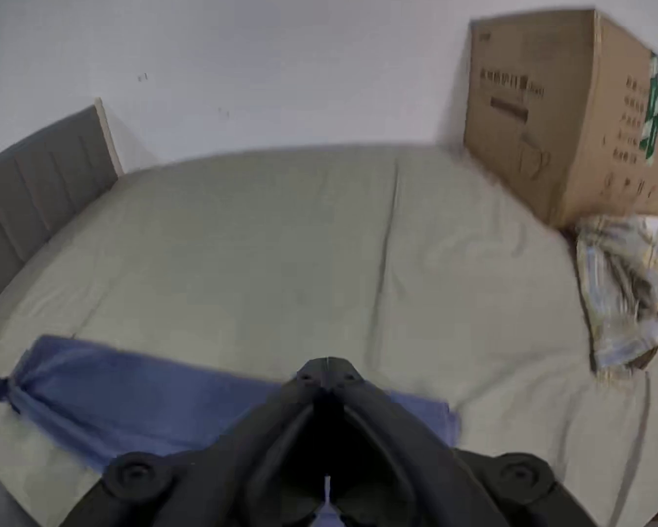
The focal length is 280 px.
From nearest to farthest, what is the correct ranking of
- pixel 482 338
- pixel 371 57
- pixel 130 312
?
pixel 482 338, pixel 130 312, pixel 371 57

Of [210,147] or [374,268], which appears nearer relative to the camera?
[374,268]

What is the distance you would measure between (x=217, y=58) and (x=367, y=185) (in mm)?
731

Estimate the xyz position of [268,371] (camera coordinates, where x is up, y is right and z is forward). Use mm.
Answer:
(-129, -72, 314)

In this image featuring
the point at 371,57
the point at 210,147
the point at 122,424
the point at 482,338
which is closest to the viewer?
the point at 122,424

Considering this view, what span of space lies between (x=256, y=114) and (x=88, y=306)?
0.836 meters

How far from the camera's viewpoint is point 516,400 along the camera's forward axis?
9.93 inches

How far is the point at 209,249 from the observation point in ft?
1.662

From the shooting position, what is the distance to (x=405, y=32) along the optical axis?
705 mm

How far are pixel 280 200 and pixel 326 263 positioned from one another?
25.8cm

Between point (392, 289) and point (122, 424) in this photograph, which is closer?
point (122, 424)

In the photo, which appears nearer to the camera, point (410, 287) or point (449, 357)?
point (449, 357)

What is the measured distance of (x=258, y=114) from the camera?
90.6 centimetres

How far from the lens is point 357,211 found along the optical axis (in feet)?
1.893

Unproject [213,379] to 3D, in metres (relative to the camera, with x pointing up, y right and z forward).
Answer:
(-0.141, -0.139, 0.300)

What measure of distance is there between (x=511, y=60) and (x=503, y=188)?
0.372 m

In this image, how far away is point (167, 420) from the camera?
253 mm

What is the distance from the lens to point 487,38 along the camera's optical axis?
0.592 m

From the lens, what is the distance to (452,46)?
721 millimetres

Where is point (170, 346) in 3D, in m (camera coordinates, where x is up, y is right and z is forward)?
(-0.118, -0.221, 0.340)

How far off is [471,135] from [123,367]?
1170 mm

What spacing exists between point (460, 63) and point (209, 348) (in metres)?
1.128

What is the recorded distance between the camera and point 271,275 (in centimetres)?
44.3
